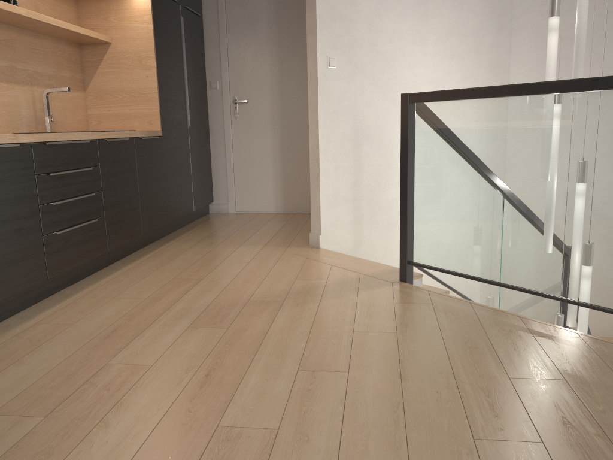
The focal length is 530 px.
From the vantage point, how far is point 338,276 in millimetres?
3047

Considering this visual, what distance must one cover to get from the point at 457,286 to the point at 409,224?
64 centimetres

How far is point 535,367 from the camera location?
1858mm

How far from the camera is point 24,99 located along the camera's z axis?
3.44 meters

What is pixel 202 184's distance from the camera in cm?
510

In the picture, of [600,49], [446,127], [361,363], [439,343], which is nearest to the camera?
[361,363]

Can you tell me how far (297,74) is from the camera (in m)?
5.11

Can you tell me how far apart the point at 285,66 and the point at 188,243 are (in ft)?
6.90

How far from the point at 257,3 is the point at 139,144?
212 centimetres

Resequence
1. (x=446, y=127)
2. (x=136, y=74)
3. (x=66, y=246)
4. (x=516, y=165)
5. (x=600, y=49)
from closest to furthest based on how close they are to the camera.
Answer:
(x=516, y=165)
(x=446, y=127)
(x=66, y=246)
(x=136, y=74)
(x=600, y=49)

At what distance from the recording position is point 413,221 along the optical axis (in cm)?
281

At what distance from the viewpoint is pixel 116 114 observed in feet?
13.6

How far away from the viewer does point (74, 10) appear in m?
4.00

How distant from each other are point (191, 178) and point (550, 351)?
11.7ft

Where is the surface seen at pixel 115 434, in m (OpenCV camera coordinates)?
(-0.54, 0.58, 1.51)

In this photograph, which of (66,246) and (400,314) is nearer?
(400,314)

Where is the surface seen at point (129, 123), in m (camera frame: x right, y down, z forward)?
(-1.38, -0.84, 4.15)

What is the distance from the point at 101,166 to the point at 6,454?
211 cm

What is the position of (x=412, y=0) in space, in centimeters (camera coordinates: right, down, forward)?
(79, -172, 397)

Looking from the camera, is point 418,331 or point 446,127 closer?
point 418,331

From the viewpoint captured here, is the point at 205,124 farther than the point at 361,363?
Yes

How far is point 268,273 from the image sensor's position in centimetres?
315

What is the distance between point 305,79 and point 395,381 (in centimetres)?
387
